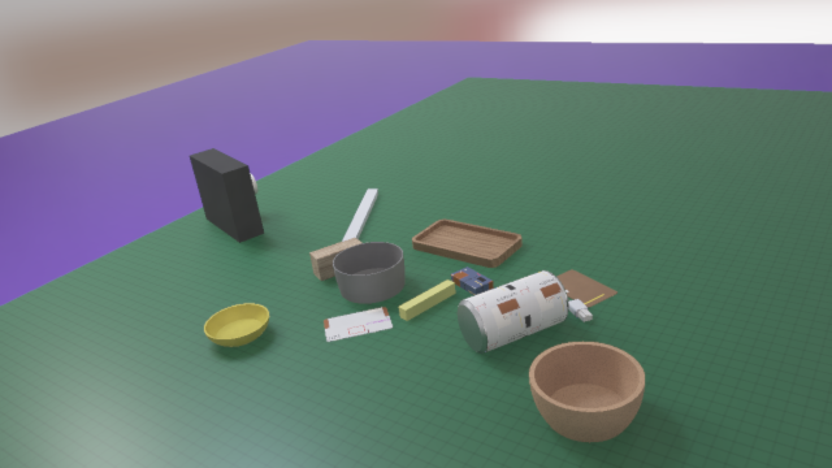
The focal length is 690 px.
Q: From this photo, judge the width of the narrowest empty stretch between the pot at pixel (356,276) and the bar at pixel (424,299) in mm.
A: 47
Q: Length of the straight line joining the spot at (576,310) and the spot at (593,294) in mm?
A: 60
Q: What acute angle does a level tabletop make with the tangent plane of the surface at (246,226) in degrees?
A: 90
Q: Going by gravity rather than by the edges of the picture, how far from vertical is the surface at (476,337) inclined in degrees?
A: 1
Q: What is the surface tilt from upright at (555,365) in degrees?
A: 11
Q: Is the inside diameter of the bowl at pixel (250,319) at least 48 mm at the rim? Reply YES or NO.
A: YES
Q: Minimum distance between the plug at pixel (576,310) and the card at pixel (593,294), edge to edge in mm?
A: 6
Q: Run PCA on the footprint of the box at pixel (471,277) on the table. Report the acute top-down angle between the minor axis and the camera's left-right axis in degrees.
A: 30
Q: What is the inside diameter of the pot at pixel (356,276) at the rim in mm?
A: 98
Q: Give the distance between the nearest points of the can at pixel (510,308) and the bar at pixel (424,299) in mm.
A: 82
